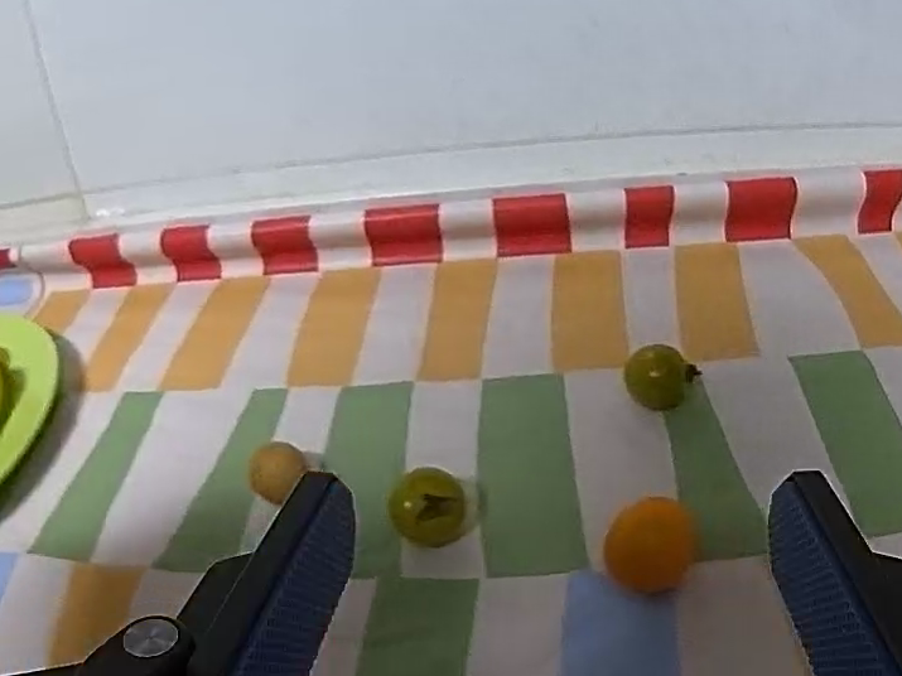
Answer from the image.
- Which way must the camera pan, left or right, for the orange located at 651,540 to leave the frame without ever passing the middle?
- Left
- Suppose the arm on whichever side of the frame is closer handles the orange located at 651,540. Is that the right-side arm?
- Yes
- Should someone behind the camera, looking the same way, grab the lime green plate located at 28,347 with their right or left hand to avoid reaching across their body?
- Left
